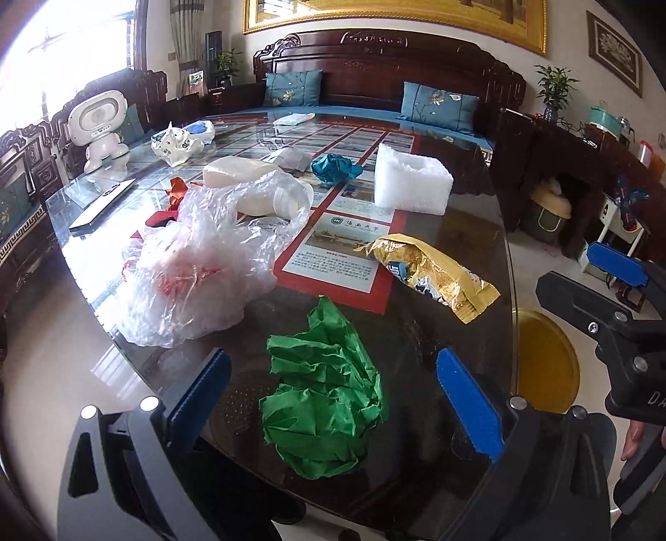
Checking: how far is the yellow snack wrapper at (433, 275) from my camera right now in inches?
6.3in
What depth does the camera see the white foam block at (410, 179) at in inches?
9.8in
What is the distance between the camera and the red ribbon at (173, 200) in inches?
9.1in
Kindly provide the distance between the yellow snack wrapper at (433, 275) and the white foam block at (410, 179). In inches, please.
5.4in
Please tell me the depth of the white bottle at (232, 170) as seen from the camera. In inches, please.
9.2in
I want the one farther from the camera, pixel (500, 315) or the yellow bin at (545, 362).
the yellow bin at (545, 362)
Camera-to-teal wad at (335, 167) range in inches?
11.6in
